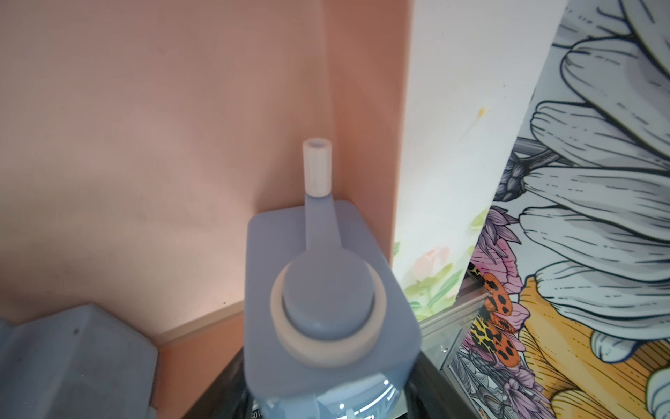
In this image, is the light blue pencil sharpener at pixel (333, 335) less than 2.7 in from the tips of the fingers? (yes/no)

yes

